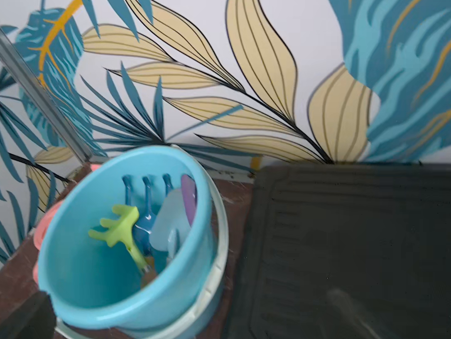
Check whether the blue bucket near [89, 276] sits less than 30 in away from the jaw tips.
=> yep
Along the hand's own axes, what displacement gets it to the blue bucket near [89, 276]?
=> 5.2 in left, 9.0 in down, 8.0 in forward
